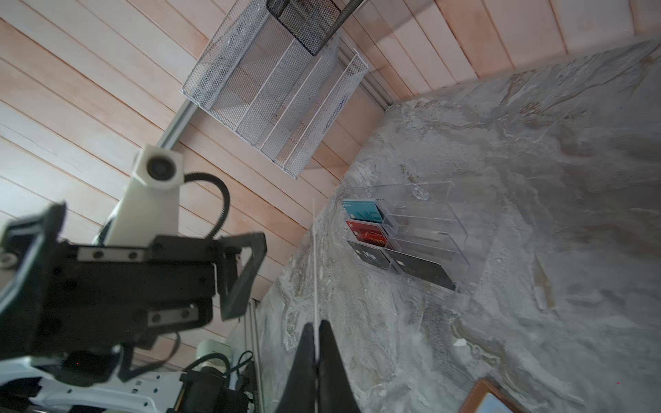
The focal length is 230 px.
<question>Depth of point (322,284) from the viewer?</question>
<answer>19.6 in.</answer>
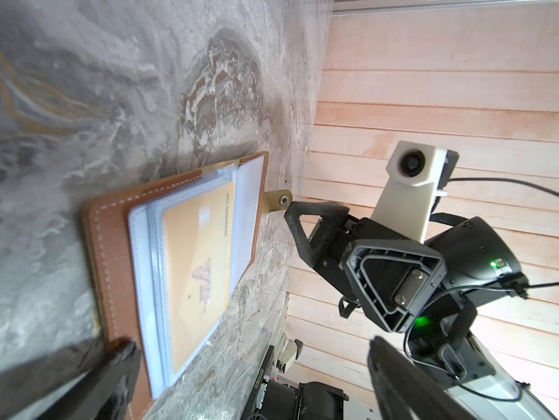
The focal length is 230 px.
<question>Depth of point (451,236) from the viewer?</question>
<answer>10.3 in.</answer>
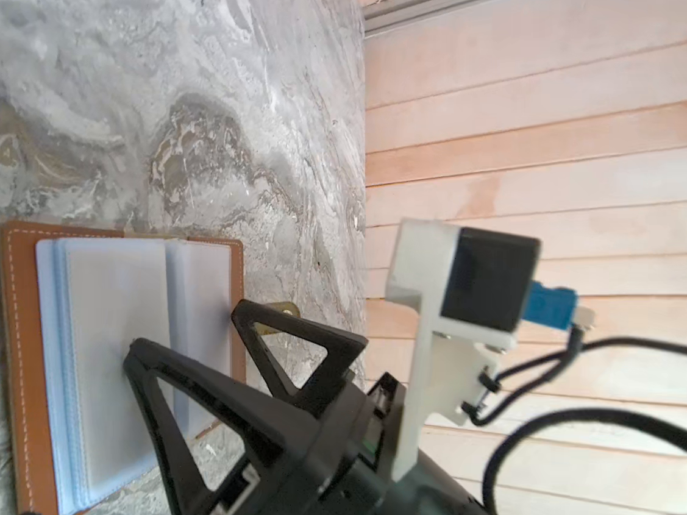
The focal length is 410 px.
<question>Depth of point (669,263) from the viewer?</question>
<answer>26.9 in.</answer>
